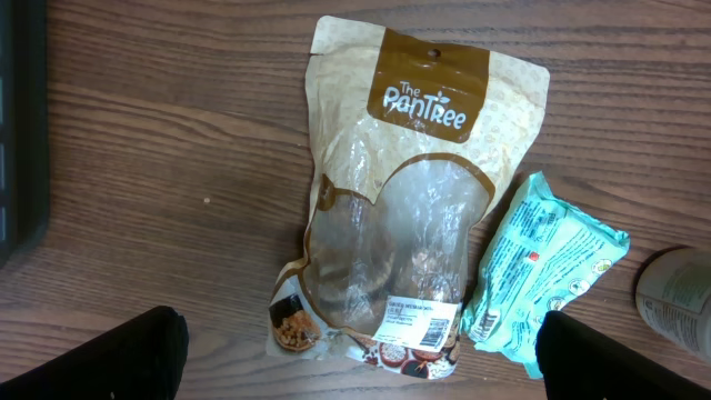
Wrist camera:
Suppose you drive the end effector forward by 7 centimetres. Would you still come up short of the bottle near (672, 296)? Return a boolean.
true
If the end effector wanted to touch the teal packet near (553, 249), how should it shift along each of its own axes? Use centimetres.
right 12.4 centimetres / down 5.5 centimetres / forward 11.9 centimetres
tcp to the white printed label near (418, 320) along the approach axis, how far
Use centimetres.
10.1 centimetres
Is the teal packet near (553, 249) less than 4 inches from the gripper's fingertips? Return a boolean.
false
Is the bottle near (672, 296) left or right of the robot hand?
right
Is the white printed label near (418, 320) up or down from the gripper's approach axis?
down
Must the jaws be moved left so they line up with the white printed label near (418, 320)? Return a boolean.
false
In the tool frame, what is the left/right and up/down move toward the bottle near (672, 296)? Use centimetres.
right 20.6 centimetres / down 8.6 centimetres
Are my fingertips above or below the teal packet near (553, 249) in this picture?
below
